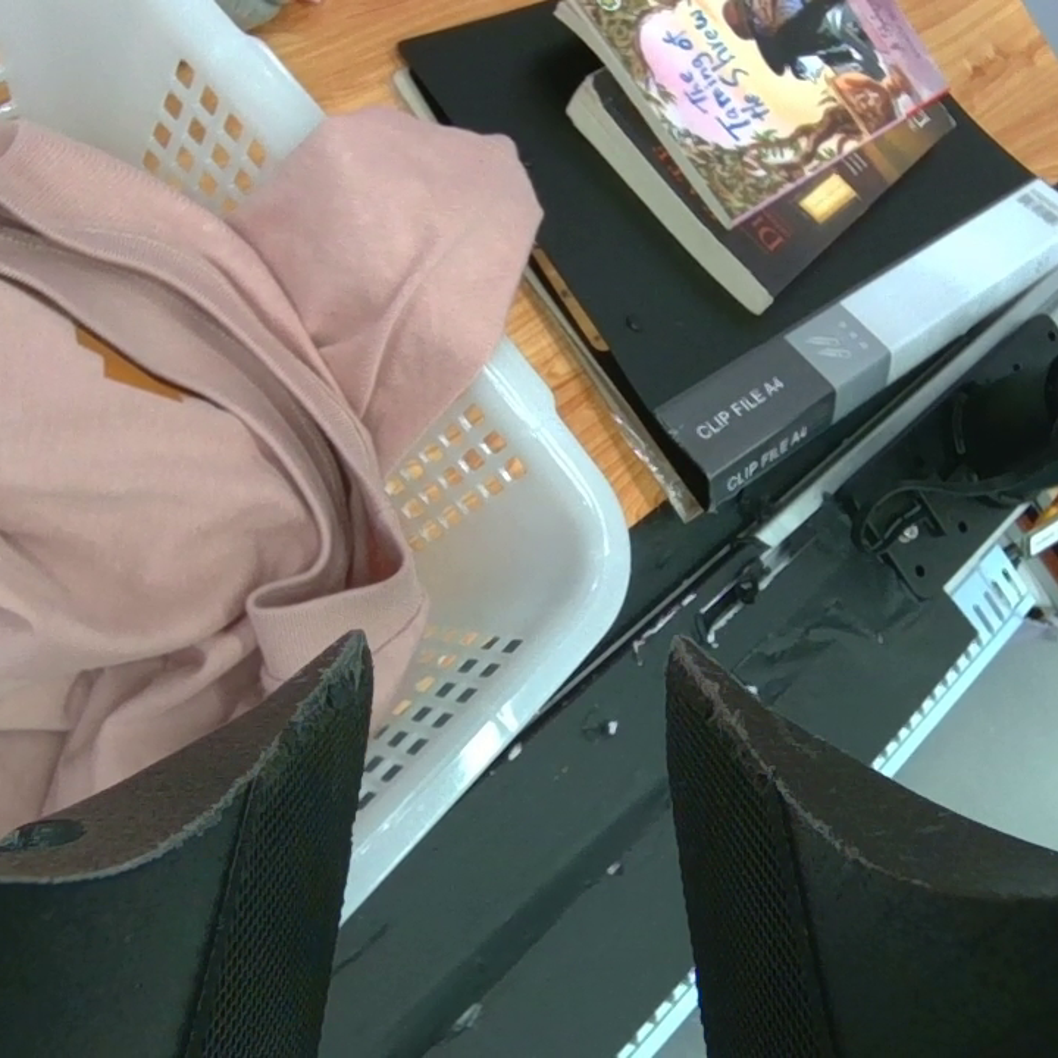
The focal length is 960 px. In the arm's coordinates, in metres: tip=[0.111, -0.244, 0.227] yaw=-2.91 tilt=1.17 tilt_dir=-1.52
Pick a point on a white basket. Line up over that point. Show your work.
White basket: pixel (138, 75)
Going straight down, the gripper lands at: (289, 730)
Error right in the image ≈ -0.073 m
Error up in the image ≈ 0.193 m
Image right, in the arm's axes = (cos(yaw), sin(yaw)) = (cos(-2.91), sin(-2.91)) = (-0.973, -0.230)
Image up, in the arm's axes = (-sin(yaw), cos(yaw)) = (0.230, -0.973)
Move = error right × image right + error up × image up = -0.073 × (-0.973, -0.230) + 0.193 × (0.230, -0.973) = (0.115, -0.171) m
Target = tip + move = (0.111, -0.244) + (0.115, -0.171) = (0.226, -0.415) m
Length of the move = √(0.115² + (-0.171)²) = 0.206 m
Lined up already (within 0.02 m)? 0.206 ≥ 0.02, so no
